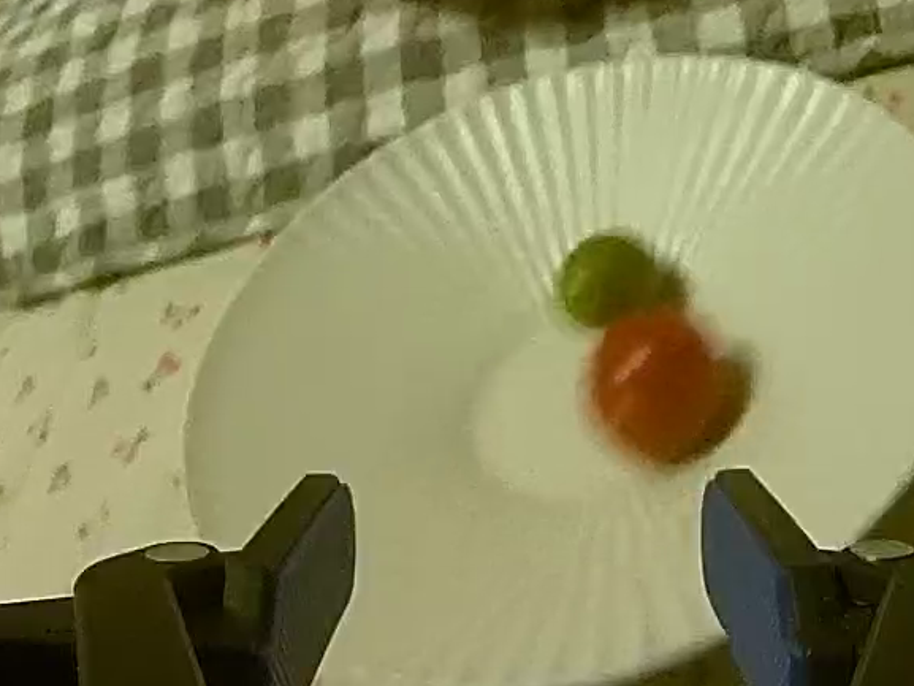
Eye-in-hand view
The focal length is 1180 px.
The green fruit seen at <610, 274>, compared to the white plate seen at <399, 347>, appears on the right side in the image.
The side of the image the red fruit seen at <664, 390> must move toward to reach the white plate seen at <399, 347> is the left.
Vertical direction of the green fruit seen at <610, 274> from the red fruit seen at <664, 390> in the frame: up
